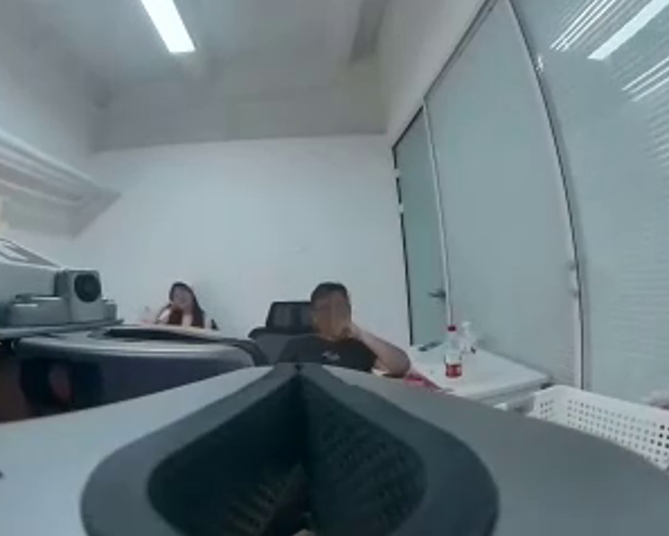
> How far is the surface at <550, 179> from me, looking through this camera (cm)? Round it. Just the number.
113
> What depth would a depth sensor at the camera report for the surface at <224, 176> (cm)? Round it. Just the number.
300
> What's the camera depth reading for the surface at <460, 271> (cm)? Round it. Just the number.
199
